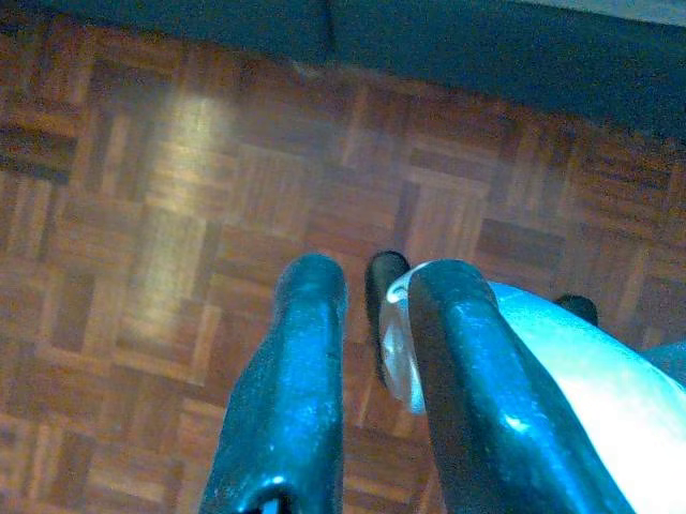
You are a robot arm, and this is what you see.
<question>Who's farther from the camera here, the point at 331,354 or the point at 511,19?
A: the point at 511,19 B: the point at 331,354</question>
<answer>A</answer>
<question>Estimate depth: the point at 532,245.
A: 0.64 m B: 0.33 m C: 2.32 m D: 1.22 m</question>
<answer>A</answer>
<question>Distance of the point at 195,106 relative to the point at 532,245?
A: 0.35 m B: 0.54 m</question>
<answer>B</answer>
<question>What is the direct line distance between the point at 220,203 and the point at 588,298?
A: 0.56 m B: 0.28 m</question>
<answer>A</answer>
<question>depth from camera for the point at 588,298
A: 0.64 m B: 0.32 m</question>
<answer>A</answer>
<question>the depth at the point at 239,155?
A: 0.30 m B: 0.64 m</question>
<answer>B</answer>
